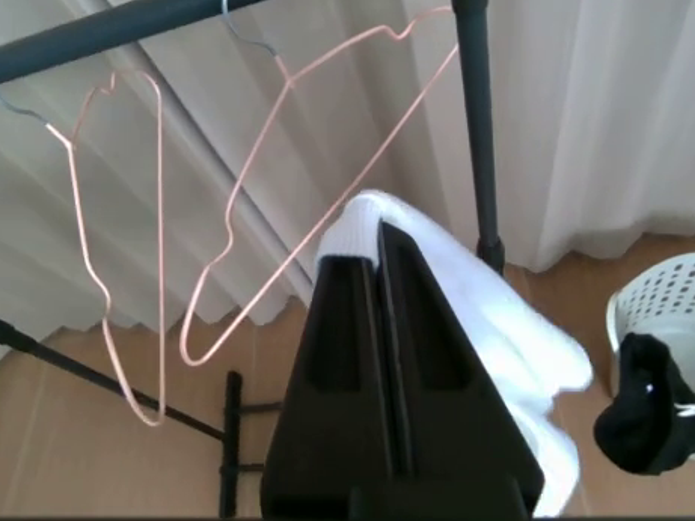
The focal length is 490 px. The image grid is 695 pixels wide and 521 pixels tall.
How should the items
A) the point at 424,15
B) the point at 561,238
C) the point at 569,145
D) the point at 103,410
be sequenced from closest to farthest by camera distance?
the point at 424,15
the point at 569,145
the point at 561,238
the point at 103,410

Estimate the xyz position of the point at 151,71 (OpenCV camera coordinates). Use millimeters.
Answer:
(-312, -301, 764)

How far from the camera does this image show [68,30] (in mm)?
304

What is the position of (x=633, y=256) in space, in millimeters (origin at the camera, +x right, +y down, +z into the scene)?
(811, -10, 1400)

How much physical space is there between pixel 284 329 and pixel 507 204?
0.793m

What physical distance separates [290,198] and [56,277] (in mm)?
758

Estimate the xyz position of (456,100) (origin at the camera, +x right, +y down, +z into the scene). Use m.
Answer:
(0.199, -0.295, 0.902)

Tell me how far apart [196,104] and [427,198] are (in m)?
0.542

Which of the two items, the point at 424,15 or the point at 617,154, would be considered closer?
the point at 424,15

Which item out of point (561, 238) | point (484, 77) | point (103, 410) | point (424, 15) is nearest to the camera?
point (484, 77)

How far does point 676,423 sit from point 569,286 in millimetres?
601

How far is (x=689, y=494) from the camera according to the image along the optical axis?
3.577 ft

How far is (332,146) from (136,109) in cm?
36.5

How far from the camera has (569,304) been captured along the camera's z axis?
1.377 meters

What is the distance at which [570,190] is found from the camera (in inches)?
44.26

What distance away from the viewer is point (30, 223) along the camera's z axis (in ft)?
3.695

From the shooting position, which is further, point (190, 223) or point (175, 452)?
point (175, 452)

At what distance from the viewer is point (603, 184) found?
111.3cm

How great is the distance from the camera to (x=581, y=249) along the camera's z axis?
1360 millimetres

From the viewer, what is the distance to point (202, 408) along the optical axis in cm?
151.5

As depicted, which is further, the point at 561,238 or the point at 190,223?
the point at 561,238

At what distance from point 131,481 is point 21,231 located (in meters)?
0.819

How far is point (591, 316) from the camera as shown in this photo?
134.4 centimetres
